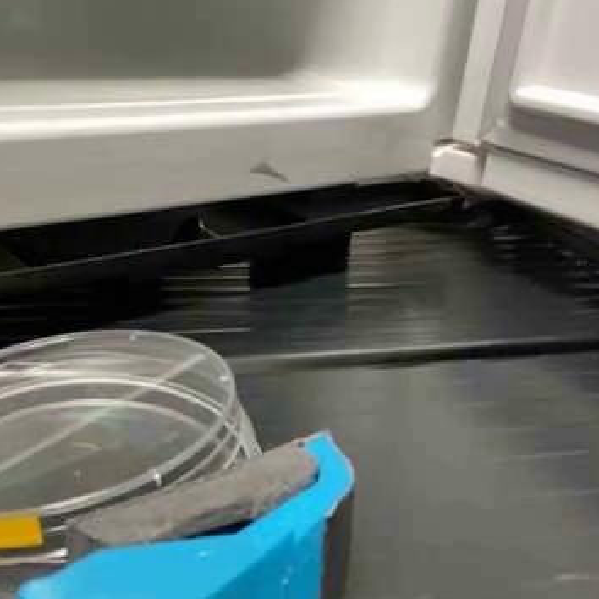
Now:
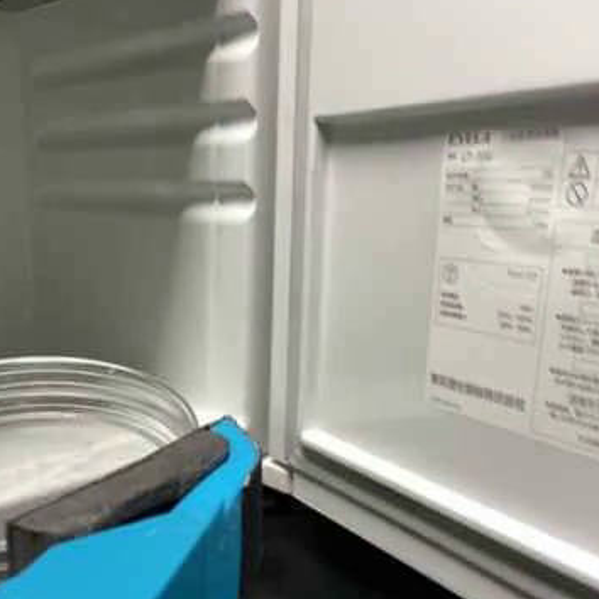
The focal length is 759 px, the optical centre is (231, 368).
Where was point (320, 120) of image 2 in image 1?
out of view
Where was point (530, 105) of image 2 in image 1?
out of view
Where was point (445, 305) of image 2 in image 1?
out of view
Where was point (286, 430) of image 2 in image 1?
[488, 99]
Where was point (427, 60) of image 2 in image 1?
out of view
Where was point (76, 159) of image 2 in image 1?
out of view
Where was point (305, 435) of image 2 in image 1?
[520, 92]
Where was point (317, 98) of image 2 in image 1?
out of view
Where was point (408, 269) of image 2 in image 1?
out of view
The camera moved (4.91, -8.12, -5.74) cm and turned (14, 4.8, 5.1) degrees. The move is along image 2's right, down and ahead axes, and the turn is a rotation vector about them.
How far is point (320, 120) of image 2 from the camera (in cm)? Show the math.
In image 1: out of view, so can't triangulate
Depth ≈ 37.4 cm
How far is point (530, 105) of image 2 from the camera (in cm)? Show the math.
In image 1: out of view, so can't triangulate
Depth ≈ 27.0 cm
